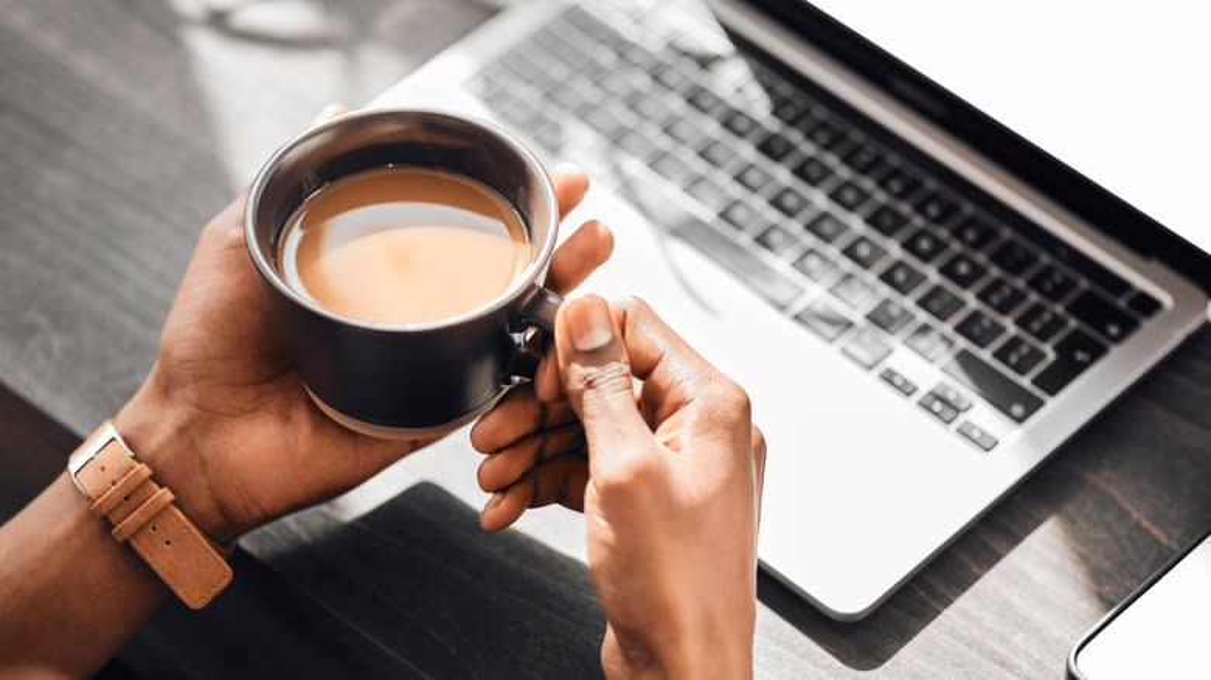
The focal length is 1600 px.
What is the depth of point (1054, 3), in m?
0.520
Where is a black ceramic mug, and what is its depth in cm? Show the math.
Pixel: (405, 351)
Endpoints: (390, 109), (424, 435)
Span in the image = √((424 − 390)² + (435 − 109)²) = 328 px
True span ≈ 9.4 cm
Distance from the camera = focal length × true span ÷ span in the image = 1600 × 9.4 ÷ 328 = 45.9 cm
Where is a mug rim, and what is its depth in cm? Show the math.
Pixel: (409, 325)
Endpoints: (244, 222), (558, 219)
Span in the image = √((558 − 244)² + (222 − 219)²) = 314 px
True span ≈ 8.6 cm
Distance from the camera = focal length × true span ÷ span in the image = 1600 × 8.6 ÷ 314 = 43.8 cm
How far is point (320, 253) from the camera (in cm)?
48.1
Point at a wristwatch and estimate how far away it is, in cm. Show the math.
Pixel: (148, 517)
Endpoints: (83, 444), (215, 595)
Span in the image = √((215 − 83)² + (595 − 444)²) = 201 px
True span ≈ 6.5 cm
Distance from the camera = focal length × true span ÷ span in the image = 1600 × 6.5 ÷ 201 = 51.7 cm
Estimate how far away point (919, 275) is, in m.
0.587
